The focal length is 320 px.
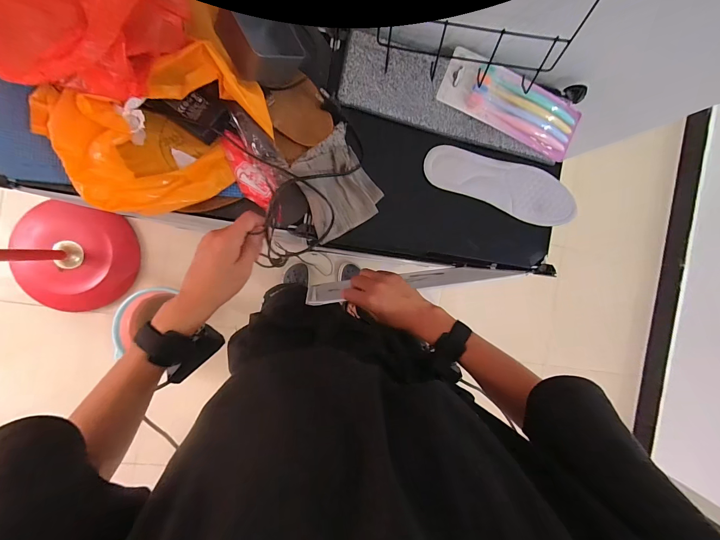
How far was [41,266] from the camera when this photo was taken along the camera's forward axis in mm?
1170

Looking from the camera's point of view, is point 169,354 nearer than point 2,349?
Yes

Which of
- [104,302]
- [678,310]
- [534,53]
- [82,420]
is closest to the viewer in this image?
[82,420]

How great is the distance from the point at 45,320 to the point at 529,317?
2327mm

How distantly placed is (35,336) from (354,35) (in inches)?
69.88

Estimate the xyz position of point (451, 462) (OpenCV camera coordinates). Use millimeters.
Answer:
(99, 208, 345)

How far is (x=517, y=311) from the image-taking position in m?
1.752

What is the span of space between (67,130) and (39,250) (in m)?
1.136

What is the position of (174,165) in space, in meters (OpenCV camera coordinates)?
(-0.251, -0.142, 0.431)

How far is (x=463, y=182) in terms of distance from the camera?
0.521 m

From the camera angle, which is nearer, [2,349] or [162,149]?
[162,149]

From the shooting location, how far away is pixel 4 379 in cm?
131.6

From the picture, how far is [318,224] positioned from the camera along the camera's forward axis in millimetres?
461

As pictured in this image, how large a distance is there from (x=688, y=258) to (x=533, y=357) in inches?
40.56

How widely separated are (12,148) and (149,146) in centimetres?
15.7

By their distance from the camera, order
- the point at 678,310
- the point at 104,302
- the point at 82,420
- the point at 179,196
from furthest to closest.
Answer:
the point at 678,310 > the point at 104,302 > the point at 179,196 > the point at 82,420

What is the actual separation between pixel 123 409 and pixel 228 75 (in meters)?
0.384

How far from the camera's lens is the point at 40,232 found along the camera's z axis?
1.189m

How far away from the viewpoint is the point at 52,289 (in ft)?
3.921

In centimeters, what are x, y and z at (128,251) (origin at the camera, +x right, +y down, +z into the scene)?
(-91.0, -7.2, 125.5)

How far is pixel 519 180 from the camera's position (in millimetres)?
531

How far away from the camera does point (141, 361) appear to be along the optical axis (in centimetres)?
31.8

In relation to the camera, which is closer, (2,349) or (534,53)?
(534,53)
